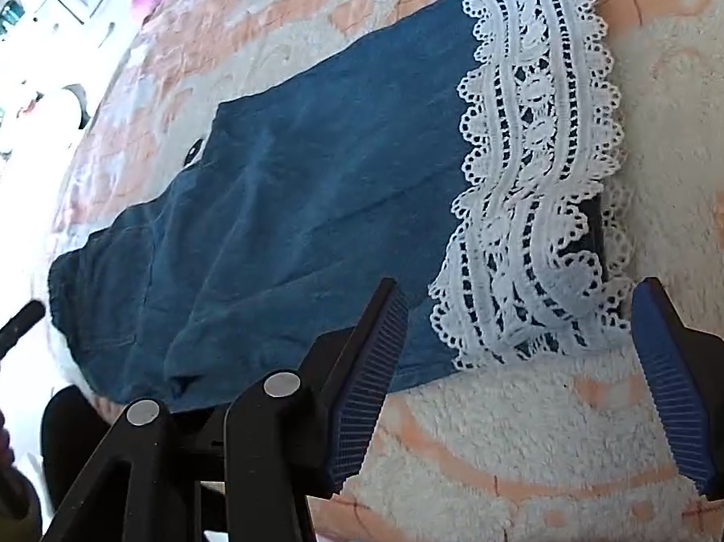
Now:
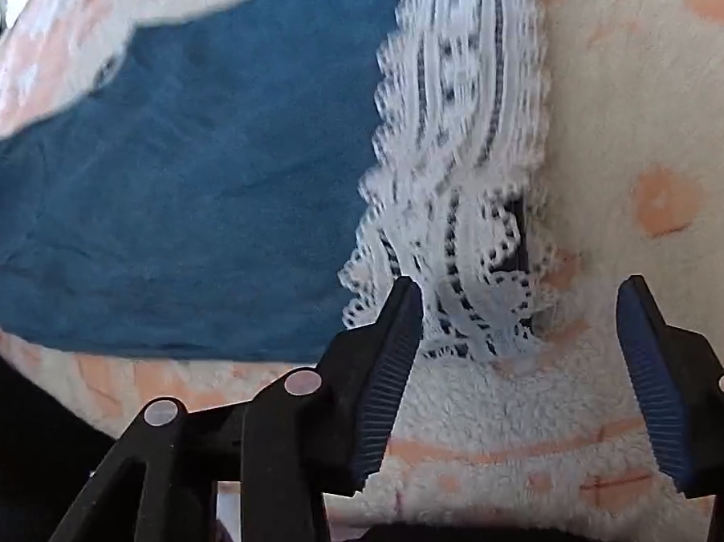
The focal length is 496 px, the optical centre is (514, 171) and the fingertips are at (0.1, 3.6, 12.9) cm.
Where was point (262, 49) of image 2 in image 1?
[347, 101]
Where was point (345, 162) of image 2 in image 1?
[437, 187]
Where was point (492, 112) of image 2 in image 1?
[569, 126]
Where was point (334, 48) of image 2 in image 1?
[416, 90]
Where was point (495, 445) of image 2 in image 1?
[598, 479]
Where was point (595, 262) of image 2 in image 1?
[684, 290]
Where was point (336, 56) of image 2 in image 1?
[419, 97]
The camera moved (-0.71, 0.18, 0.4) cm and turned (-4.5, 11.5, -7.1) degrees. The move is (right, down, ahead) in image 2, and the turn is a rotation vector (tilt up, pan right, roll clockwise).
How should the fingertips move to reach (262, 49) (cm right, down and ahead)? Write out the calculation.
In image 1: (347, 101)
Lens distortion: too large to triangulate
Depth ≈ 23.4 cm
Right of the camera ≈ -13.5 cm
Down from the camera ≈ -6.5 cm
From the fingertips = (right, down, depth) - fingertips = (-13.5, -6.5, 23.4) - (0.1, 3.6, 12.9) = (-13.6, -10.1, 10.5) cm
Between the fingers? no
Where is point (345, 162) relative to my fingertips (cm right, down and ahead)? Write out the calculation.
In image 1: (437, 187)
Lens distortion: too large to triangulate
Depth ≈ 18.6 cm
Right of the camera ≈ -6.6 cm
Down from the camera ≈ -0.3 cm
From the fingertips = (right, down, depth) - fingertips = (-6.6, -0.3, 18.6) - (0.1, 3.6, 12.9) = (-6.7, -3.9, 5.7) cm
Between the fingers? no
